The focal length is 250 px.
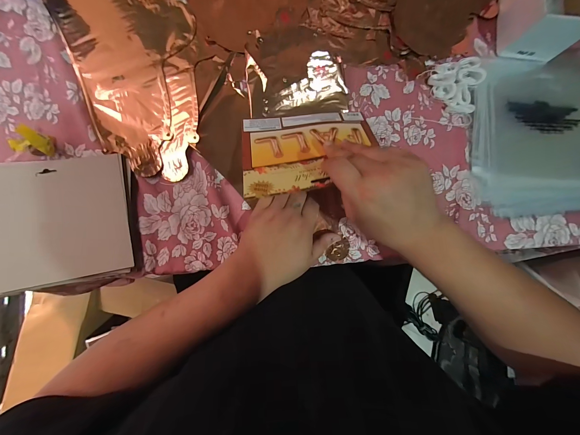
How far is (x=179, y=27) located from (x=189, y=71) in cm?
7.2

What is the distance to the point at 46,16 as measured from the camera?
375mm

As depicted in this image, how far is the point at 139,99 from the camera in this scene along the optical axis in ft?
1.226

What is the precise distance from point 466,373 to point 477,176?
2.030 ft

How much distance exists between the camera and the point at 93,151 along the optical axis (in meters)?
0.368

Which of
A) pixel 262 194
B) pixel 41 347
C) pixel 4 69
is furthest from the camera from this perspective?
pixel 41 347

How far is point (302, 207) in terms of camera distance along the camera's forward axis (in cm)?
34.9

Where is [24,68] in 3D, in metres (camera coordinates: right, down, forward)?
(-0.399, -0.224, 0.369)

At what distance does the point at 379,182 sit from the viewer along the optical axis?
23.9cm

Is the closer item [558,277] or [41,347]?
[558,277]

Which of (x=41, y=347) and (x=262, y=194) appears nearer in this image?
(x=262, y=194)

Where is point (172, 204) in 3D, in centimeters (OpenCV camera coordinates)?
(-17.6, -2.0, 36.9)

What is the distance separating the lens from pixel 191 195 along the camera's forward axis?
37.1 cm

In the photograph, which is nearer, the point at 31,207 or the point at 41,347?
the point at 31,207

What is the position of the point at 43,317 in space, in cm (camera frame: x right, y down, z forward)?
(-79.2, 32.3, 78.9)

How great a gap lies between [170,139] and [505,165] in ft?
1.717

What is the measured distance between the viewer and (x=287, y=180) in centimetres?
30.5

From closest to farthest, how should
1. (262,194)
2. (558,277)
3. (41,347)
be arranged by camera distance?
(262,194)
(558,277)
(41,347)

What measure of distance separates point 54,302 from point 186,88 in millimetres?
901

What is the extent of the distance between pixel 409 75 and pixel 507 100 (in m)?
0.163

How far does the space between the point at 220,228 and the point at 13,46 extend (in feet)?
1.348

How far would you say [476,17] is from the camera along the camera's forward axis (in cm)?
41.8

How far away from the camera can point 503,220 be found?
1.301 feet
